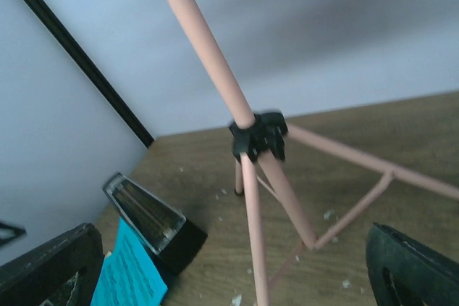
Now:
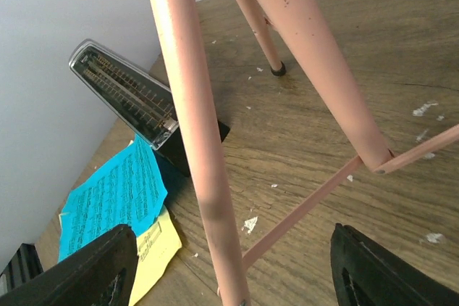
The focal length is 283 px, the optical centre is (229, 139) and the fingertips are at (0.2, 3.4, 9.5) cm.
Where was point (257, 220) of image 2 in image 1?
[241, 298]
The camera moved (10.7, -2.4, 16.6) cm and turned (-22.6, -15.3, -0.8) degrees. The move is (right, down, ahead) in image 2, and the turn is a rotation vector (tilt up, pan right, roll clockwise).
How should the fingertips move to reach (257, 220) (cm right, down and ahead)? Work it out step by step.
Same point in image 1: (241, 298)
Lens distortion: small
With the camera's turn undone = (241, 298) rotated by (22.6, 15.3, 0.8) degrees = (312, 176)
Parallax in x = 312 - 257 = 55 px
Pixels from centre = 312 - 229 = 83 px
Depth = (focal length * move right - pixels from centre * move ahead) / parallax = (283 * 10.7 - 83 * 16.6) / 55 = (3028.1 - 1377.8) / 55 = 1650.3 / 55 = 30.0 cm
Right of the camera = (x - centre x) * depth / focal length = (257 - 229) * 30.0 / 283 = 3.0 cm
Down from the camera = (y - centre y) * depth / focal length = (220 - 139) * 30.0 / 283 = 8.6 cm
Offset = (right, down, depth) - fingertips = (3.0, 8.6, 30.0) - (0.2, 3.4, 9.5) = (2.8, 5.2, 20.5) cm
Between the fingers? no
